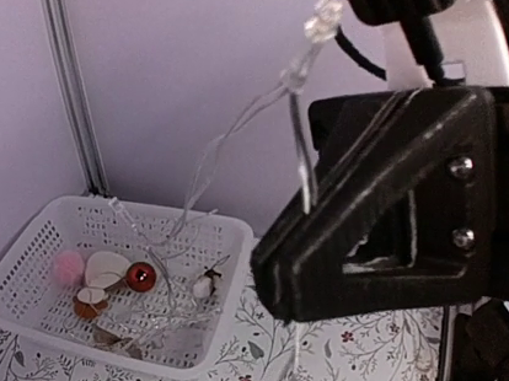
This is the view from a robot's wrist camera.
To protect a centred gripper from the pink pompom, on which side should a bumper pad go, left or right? left
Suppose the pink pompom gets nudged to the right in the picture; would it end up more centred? yes
